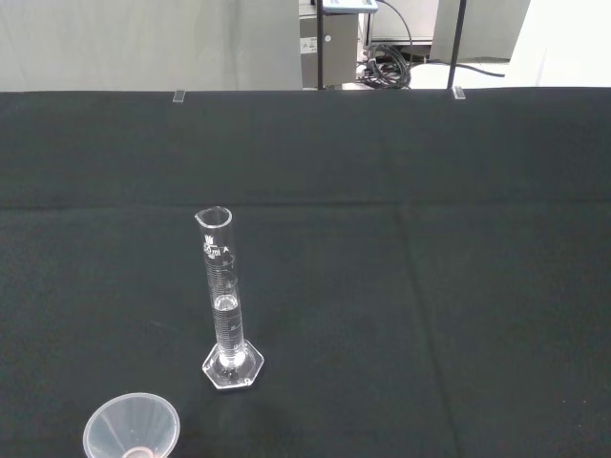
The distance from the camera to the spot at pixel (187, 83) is 209.3 centimeters.
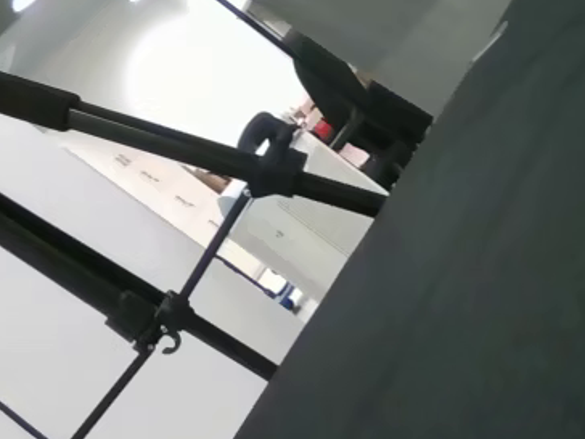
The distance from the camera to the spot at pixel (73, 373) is 228.8 centimeters.
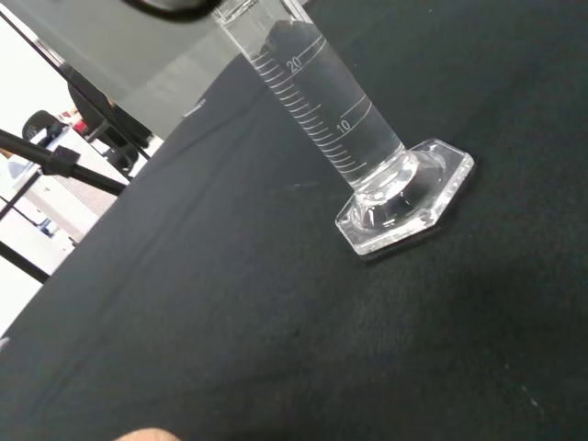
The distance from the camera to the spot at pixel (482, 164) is 21.3 centimeters.
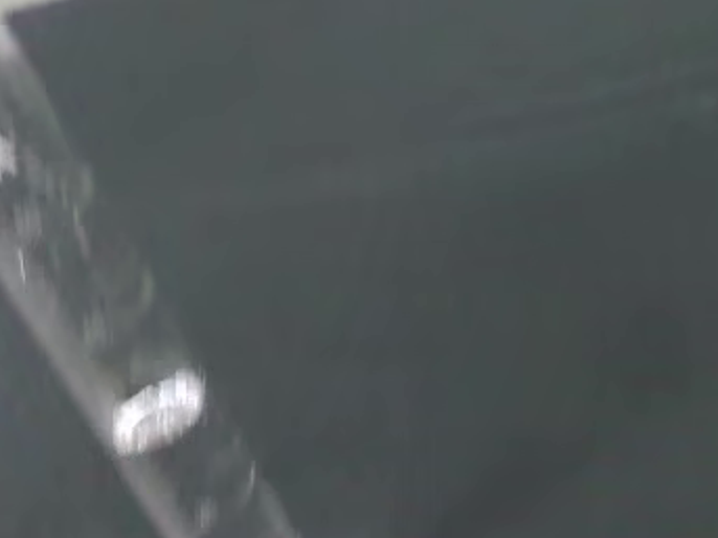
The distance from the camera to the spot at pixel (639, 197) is 45.8 centimeters.
